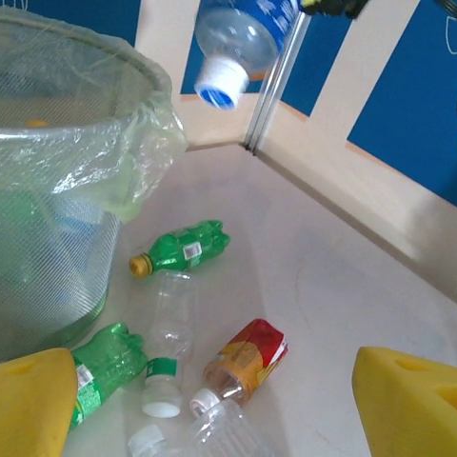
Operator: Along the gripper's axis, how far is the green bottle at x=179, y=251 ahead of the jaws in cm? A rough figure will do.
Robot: about 38 centimetres
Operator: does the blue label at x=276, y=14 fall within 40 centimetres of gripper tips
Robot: yes
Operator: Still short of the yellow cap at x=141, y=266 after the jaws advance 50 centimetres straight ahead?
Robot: no
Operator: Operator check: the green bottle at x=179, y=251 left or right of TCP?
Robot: left
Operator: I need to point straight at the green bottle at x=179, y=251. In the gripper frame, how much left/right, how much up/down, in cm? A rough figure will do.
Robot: left 4 centimetres, then down 18 centimetres
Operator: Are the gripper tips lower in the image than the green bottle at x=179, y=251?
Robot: yes
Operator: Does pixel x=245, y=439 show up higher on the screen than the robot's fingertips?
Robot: no
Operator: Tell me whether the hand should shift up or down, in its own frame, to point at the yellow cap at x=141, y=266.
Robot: down
